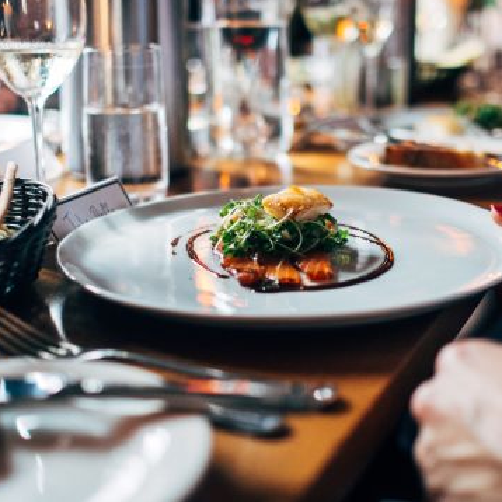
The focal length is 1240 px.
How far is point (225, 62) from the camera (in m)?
1.266
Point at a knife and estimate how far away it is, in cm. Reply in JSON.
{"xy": [101, 389], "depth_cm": 59.5}
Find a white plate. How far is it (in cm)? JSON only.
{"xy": [192, 292], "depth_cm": 74.8}
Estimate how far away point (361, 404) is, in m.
0.637
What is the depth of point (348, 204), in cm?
94.4
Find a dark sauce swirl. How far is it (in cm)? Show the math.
Pixel: (303, 286)
Edges: (174, 253), (390, 267)
Apparent span = √((390 - 174)² + (267 - 253)²) = 216 px
True span ≈ 14.2 cm
Depth = focal length · true span / apparent span = 1240 · 14.2 / 216 = 81.5 cm
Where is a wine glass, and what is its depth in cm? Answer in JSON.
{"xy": [30, 18], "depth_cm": 87.4}
